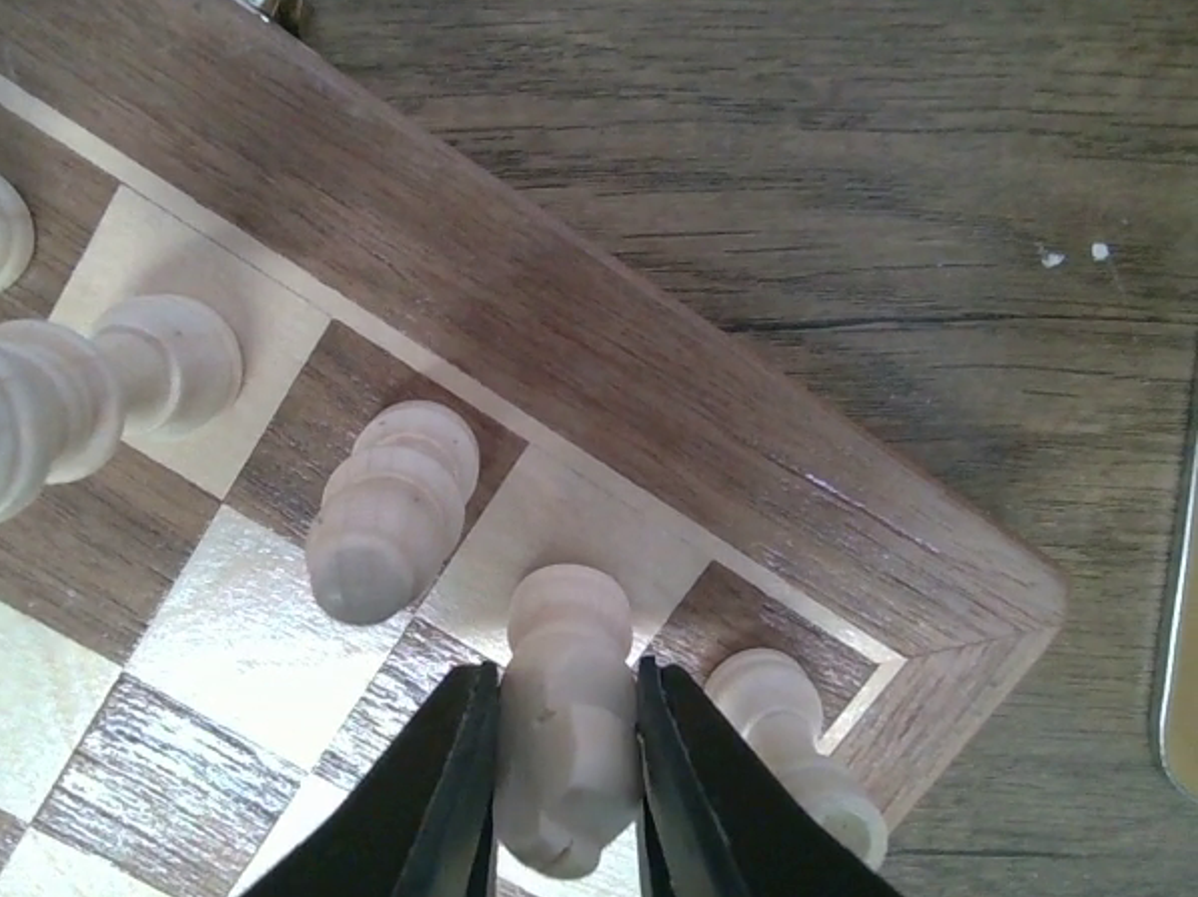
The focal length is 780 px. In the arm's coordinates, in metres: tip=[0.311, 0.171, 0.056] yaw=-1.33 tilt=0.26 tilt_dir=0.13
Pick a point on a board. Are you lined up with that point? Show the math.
Board: pixel (145, 709)
Going straight down, the gripper lands at: (566, 712)
Offset right in the picture ≈ -0.061 m
Offset up in the picture ≈ -0.009 m
Picture right, in the arm's axes = (cos(yaw), sin(yaw)) = (cos(-1.33), sin(-1.33)) = (0.238, -0.971)
Picture up, in the arm's axes = (-sin(yaw), cos(yaw)) = (0.971, 0.238)
Move = offset right × picture right + offset up × picture up = -0.061 × (0.238, -0.971) + (-0.009) × (0.971, 0.238) = (-0.023, 0.057) m
Target = tip + move = (0.311, 0.171) + (-0.023, 0.057) = (0.288, 0.228) m
Length of the move = √((-0.023)² + 0.057²) = 0.061 m
Lined up (within 0.02 m)? 0.061 ≥ 0.02, so no
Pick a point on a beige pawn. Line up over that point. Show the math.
Beige pawn: pixel (764, 691)
Going straight down, the gripper lands at: (566, 712)
Offset right in the picture ≈ 0.027 m
Offset up in the picture ≈ -0.003 m
Picture right, in the arm's axes = (cos(yaw), sin(yaw)) = (cos(-1.33), sin(-1.33)) = (0.238, -0.971)
Picture up, in the arm's axes = (-sin(yaw), cos(yaw)) = (0.971, 0.238)
Move = offset right × picture right + offset up × picture up = 0.027 × (0.238, -0.971) + (-0.003) × (0.971, 0.238) = (0.004, -0.027) m
Target = tip + move = (0.311, 0.171) + (0.004, -0.027) = (0.315, 0.144) m
Length of the move = √(0.004² + (-0.027)²) = 0.027 m
Lined up before moving (within 0.02 m)? 0.027 ≥ 0.02, so no
